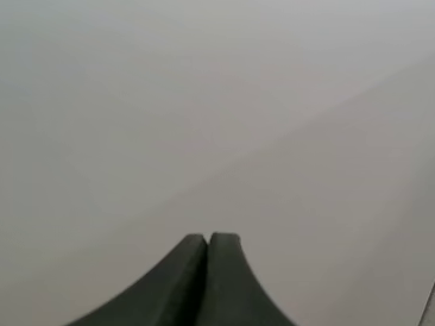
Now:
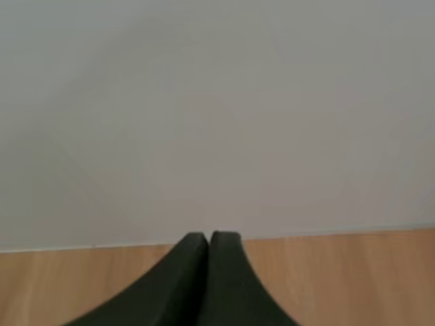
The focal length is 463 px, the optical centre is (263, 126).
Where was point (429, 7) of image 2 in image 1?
hidden
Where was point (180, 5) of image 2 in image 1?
[73, 268]
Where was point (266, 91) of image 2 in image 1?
hidden
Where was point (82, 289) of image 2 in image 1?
out of view
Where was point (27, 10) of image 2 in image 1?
out of view
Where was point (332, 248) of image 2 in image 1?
out of view
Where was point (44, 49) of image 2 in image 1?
out of view
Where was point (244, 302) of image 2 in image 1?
on the gripper
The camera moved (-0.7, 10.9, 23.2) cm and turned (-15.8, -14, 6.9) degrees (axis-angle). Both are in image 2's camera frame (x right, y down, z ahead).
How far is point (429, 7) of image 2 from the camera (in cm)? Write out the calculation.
Same point in image 1: hidden, so can't triangulate
Depth ≈ 33.4 cm
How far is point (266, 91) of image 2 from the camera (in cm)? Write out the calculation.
Same point in image 1: hidden, so can't triangulate
Depth ≈ 37.2 cm
